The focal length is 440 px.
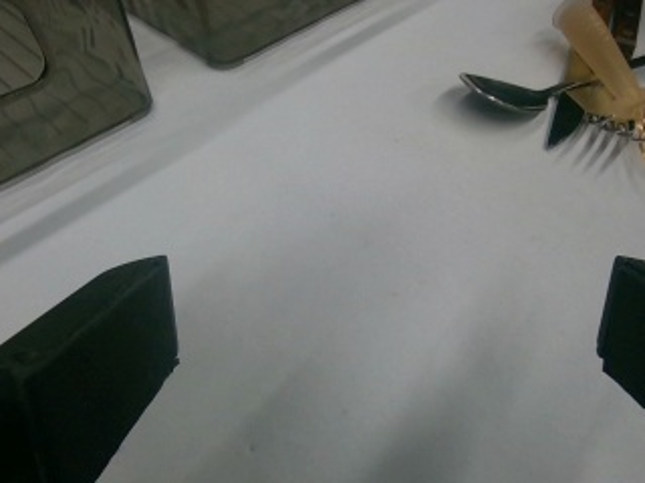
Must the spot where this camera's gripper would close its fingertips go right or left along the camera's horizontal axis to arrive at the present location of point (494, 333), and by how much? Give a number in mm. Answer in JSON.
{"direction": "right", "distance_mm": 41}

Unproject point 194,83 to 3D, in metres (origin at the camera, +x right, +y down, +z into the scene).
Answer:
(-0.061, -0.076, 0.212)

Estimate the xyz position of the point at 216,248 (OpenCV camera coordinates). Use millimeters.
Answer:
(-37, 3, 158)

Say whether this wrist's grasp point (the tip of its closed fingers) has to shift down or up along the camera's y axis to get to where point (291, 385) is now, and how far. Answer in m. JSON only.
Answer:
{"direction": "down", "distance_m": 0.035}

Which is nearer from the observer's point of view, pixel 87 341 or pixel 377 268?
pixel 87 341

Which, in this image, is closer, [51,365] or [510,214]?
[51,365]

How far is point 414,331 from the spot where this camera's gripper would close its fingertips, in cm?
3.8

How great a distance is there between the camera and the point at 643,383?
0.071m

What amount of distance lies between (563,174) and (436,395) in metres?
0.118

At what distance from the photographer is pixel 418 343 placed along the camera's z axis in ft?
0.456

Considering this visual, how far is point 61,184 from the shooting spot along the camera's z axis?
17.3cm

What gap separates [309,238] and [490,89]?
116 millimetres

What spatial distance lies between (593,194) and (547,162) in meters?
0.024

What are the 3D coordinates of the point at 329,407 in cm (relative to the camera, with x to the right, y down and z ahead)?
(0.2, 4.8, 12.7)

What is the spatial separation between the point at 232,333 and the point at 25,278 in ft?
0.237

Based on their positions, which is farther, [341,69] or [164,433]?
[341,69]

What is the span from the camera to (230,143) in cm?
19.0

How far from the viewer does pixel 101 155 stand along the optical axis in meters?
0.183

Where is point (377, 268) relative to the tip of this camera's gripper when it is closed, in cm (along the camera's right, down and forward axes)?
(0.4, 0.2, 4.2)

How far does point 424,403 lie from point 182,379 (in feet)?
0.235

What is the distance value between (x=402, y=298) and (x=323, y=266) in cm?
3.0

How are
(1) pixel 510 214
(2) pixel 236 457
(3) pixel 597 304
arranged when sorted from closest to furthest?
(2) pixel 236 457 → (3) pixel 597 304 → (1) pixel 510 214

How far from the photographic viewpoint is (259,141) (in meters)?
0.191

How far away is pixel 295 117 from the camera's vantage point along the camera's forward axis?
20.1cm

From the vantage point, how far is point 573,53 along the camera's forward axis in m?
0.233

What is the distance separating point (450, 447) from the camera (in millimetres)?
121

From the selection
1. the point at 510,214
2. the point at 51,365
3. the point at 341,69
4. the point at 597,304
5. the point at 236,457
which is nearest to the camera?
the point at 51,365
